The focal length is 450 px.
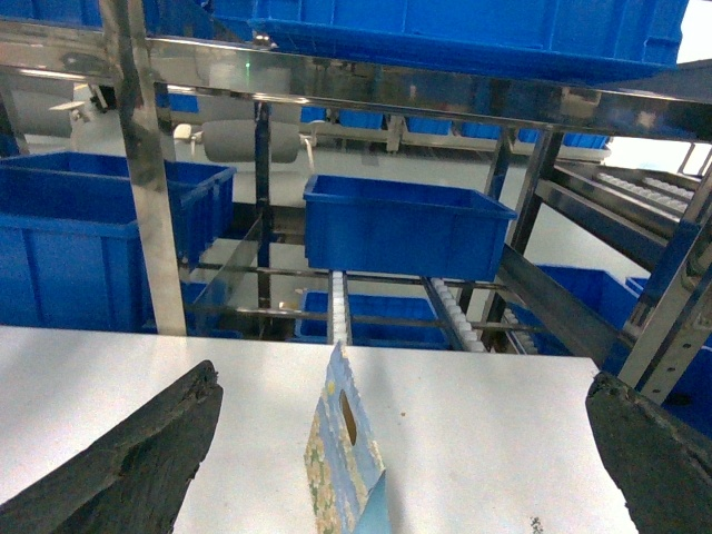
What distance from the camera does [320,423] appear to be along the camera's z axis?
39.7 cm

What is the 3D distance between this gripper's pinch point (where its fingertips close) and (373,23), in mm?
385

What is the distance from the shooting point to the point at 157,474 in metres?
0.075

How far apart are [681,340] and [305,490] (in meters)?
0.592

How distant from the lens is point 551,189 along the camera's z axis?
1095 mm

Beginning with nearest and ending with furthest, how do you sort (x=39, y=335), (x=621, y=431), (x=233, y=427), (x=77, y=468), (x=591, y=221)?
(x=77, y=468) < (x=621, y=431) < (x=233, y=427) < (x=39, y=335) < (x=591, y=221)

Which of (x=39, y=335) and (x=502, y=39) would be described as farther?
(x=39, y=335)

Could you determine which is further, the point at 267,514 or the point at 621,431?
the point at 267,514

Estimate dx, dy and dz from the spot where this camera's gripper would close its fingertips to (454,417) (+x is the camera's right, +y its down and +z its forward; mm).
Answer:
(94, 142, 411)

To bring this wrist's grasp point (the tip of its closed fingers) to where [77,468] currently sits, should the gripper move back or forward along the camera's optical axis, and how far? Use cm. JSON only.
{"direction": "back", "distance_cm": 3.5}

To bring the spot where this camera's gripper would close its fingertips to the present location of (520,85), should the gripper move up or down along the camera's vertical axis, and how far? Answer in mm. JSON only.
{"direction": "up", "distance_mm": 204}

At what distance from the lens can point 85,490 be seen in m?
0.062

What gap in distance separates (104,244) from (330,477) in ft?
1.457

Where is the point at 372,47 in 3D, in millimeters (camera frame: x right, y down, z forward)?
(7, -218, 422)

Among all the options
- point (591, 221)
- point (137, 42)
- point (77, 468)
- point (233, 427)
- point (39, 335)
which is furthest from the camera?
point (591, 221)

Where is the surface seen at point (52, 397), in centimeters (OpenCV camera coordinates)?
(-34.1, 13.4, 48.2)

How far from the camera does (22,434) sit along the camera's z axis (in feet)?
1.451

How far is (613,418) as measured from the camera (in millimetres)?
91

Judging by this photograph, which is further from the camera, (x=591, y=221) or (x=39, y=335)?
(x=591, y=221)

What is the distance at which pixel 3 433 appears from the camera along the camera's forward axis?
441 mm

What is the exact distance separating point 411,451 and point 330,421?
138 mm

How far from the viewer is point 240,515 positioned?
0.392m

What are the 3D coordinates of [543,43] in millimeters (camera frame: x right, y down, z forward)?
(164, -213, 406)

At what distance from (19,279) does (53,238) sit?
86mm

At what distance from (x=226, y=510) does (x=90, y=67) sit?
1.377ft

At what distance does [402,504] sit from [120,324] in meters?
0.478

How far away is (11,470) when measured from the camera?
41.0 centimetres
